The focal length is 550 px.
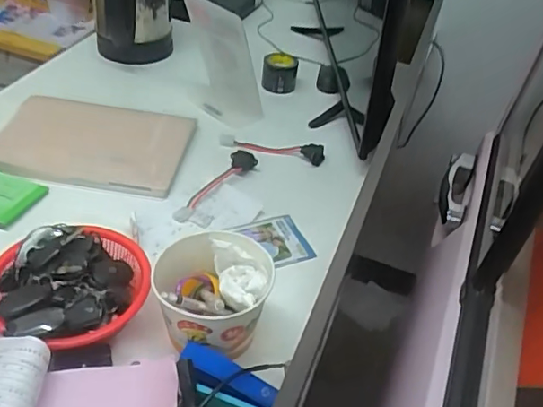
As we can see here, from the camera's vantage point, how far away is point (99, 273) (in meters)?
0.62

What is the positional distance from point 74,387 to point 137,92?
0.70m

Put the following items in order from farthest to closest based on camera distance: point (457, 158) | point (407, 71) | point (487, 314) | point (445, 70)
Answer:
point (445, 70)
point (407, 71)
point (457, 158)
point (487, 314)

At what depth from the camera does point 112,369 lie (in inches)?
21.28

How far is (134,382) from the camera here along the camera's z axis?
0.55 m

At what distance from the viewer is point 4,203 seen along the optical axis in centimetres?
75.4

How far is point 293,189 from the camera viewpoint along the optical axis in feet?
2.94

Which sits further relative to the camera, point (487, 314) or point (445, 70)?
point (445, 70)

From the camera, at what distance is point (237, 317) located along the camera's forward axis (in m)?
0.54

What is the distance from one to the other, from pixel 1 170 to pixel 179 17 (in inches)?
26.22

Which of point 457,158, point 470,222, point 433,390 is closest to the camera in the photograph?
point 433,390

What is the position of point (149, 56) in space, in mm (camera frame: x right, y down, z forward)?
(-248, -298, 1119)

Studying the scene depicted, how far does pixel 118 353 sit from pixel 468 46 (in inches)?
45.32

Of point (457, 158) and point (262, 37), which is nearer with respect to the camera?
point (457, 158)

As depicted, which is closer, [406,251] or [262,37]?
[262,37]

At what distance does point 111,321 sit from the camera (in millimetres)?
563

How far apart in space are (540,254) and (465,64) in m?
0.53

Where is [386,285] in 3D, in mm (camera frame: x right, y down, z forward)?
(390, 280, 1864)

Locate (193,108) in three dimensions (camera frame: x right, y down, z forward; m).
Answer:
(-0.145, -0.177, 1.022)

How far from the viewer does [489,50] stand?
1.40m

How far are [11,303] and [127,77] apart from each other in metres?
0.65

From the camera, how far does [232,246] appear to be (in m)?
0.60

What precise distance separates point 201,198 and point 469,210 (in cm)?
38.6
